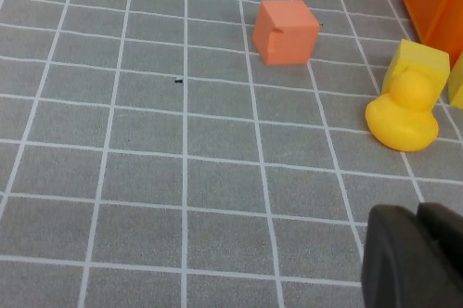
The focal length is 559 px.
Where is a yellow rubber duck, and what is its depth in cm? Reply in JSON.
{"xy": [404, 116], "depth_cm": 38.0}
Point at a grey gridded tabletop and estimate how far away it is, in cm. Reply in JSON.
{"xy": [83, 151], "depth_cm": 35.0}
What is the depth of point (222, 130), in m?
0.38
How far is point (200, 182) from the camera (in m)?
0.34
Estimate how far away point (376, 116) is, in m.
0.39
